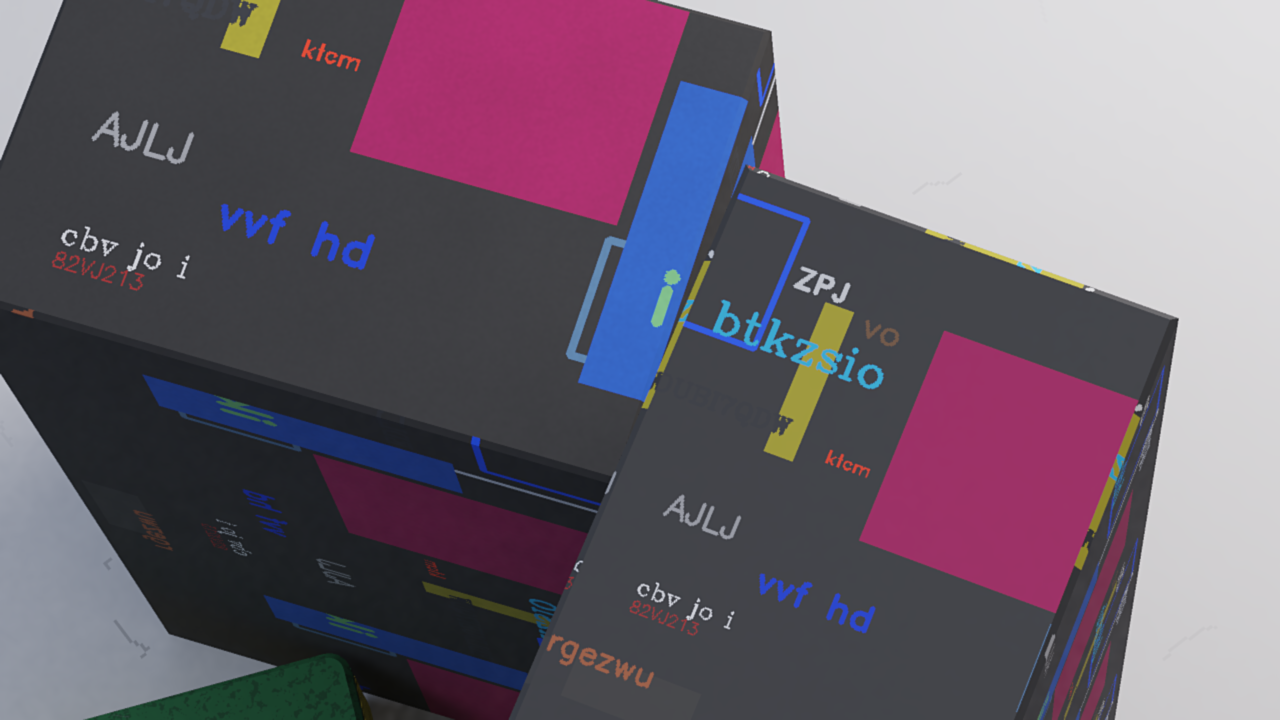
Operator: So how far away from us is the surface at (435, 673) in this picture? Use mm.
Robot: 680 mm from the camera.
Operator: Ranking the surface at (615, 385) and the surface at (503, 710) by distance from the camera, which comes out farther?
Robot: The surface at (503, 710), I'd say.
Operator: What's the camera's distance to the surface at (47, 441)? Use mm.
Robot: Its depth is about 616 mm.
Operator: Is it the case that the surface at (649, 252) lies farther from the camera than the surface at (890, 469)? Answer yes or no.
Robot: yes
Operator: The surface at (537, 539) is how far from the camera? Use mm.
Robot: Close to 580 mm.
